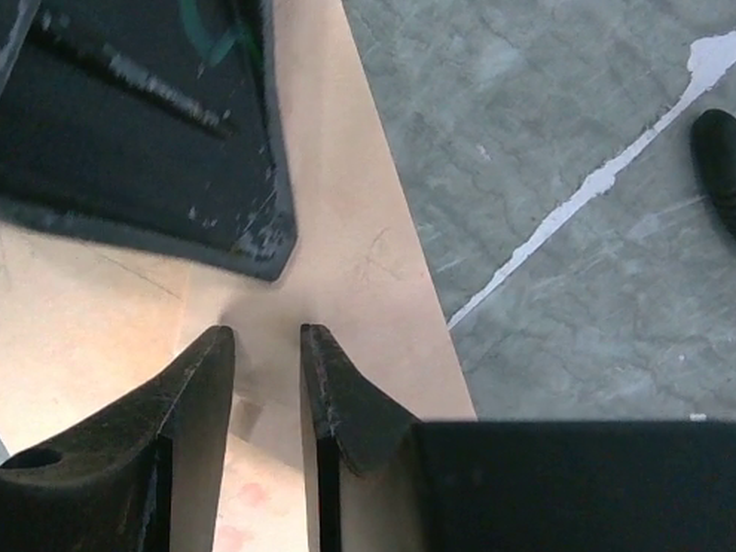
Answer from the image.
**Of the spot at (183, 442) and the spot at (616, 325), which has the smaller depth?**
spot at (183, 442)

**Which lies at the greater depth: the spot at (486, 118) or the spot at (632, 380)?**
spot at (632, 380)

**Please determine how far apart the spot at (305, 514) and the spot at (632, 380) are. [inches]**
3.6

